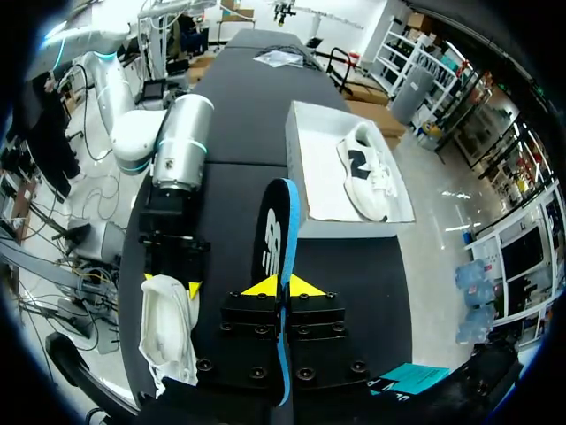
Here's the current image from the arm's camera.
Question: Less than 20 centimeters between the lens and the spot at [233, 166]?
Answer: no

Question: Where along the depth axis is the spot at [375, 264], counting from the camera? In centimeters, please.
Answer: Depth: 40.7 centimeters.

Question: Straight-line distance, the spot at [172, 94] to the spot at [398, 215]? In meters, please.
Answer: Estimated: 1.969 meters.

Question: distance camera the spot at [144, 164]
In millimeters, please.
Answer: It's 313 millimeters away.

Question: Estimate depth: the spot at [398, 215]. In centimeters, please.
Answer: It's 40.4 centimeters away.

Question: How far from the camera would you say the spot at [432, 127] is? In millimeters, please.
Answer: Maybe 2111 millimeters.

